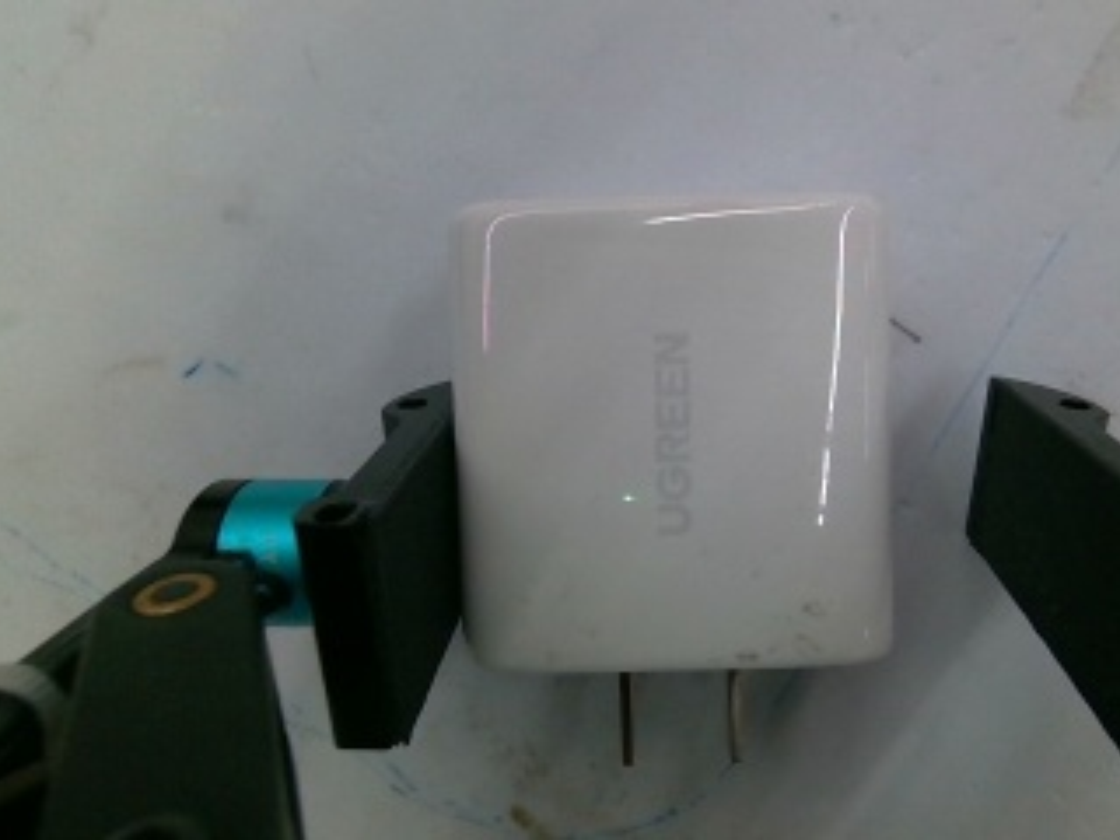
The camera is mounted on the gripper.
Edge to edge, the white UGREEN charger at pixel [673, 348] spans 42 mm.
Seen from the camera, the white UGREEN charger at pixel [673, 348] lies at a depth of 76 mm.
